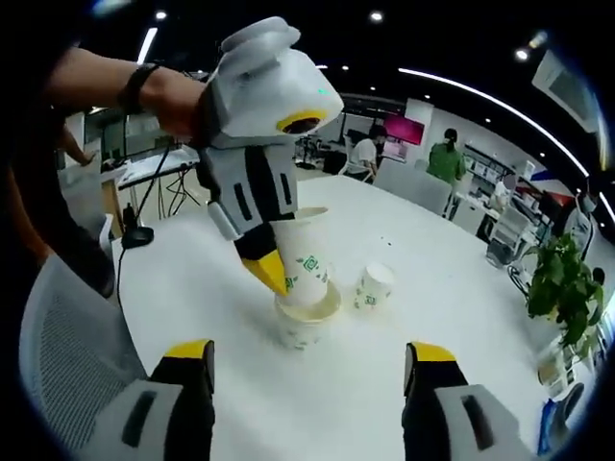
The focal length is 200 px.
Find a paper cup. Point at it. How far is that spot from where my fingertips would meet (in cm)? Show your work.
Where the fingertips would meet: at (324, 329), depth ≈ 12.8 cm
Paper cup: at (300, 235), depth ≈ 16.2 cm
Forward = object depth - fingertip depth = 16.2 - 12.8 = 3.4 cm
Right of the fingertips ≈ -1.7 cm
Down from the fingertips ≈ -6.4 cm
Distance = sqrt(forward^2 + right^2 + down^2) = sqrt(3.4^2 + (-1.7)^2 + (-6.4)^2) = 7.4 cm
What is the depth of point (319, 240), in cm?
17.2
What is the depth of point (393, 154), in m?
2.513
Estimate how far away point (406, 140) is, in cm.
230.2
